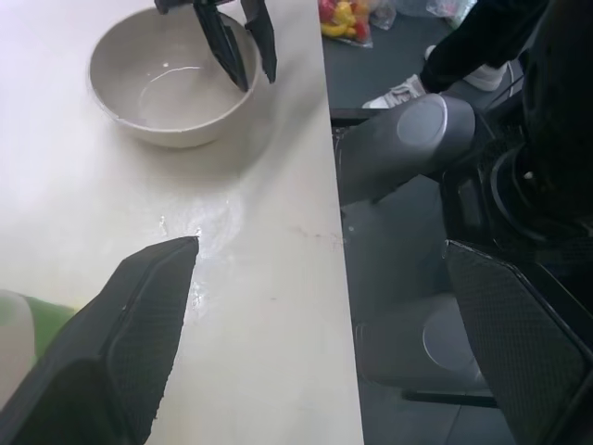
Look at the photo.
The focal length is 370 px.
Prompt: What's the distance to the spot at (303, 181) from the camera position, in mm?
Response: approximately 322 millimeters

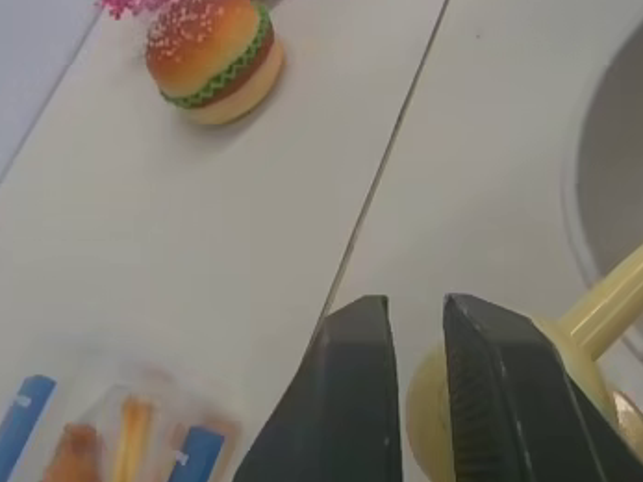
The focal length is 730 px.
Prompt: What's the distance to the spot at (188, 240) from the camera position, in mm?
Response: approximately 454 millimeters

